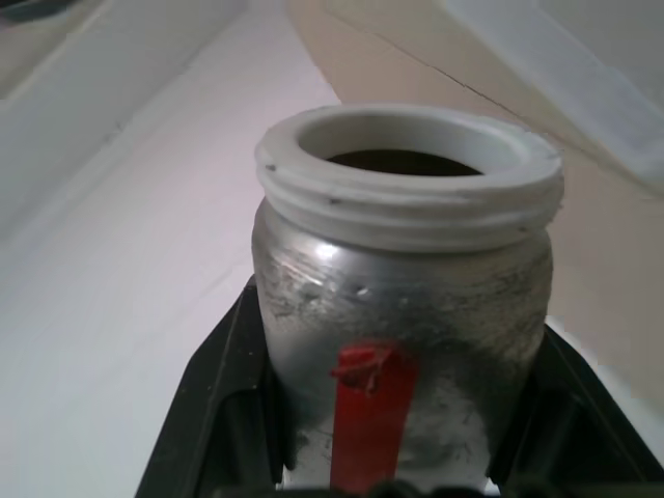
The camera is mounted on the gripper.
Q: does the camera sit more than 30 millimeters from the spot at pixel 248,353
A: Yep.
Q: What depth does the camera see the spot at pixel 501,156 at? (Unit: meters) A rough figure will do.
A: Depth: 0.06 meters.
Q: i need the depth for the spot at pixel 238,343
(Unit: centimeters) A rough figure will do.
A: 7 centimeters from the camera.
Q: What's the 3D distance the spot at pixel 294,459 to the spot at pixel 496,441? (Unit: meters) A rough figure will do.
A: ~0.03 meters
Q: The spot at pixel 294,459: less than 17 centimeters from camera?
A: Yep.
